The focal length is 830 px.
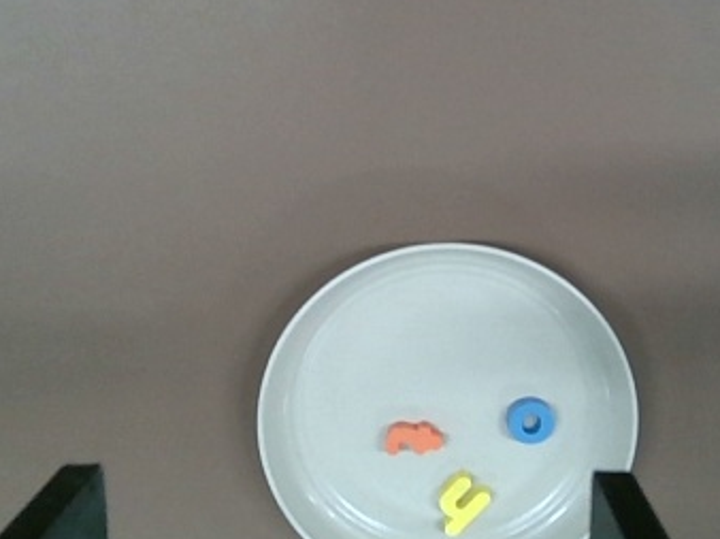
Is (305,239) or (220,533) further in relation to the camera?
(220,533)

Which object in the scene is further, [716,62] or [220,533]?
[220,533]

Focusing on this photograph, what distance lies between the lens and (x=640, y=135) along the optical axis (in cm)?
41.4

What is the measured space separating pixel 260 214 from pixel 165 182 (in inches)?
2.09

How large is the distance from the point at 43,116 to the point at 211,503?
23.3cm

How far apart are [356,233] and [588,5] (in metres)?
0.167

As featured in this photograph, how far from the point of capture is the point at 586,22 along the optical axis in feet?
1.317

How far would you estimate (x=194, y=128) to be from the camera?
0.430 m

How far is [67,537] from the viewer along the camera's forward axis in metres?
0.141

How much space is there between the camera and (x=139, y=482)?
1.592ft

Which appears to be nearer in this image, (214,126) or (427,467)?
(214,126)

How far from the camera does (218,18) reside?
0.414 metres

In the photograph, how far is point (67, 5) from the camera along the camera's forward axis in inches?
16.47

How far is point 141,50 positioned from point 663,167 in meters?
0.277

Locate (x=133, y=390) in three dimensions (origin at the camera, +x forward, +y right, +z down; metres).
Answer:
(0.471, -0.124, 0.066)

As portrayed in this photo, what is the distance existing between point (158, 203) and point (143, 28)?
9.1 centimetres

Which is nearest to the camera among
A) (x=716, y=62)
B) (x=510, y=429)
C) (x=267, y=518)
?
(x=716, y=62)

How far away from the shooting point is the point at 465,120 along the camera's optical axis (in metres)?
0.419

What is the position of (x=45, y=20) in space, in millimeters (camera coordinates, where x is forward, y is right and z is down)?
(421, -161, -128)

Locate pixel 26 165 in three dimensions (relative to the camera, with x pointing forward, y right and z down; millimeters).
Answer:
(442, -176, -56)

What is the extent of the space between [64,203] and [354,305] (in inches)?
6.43

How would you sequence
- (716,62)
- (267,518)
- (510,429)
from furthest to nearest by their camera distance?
(267,518) > (510,429) > (716,62)

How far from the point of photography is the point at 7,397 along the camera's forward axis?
477mm
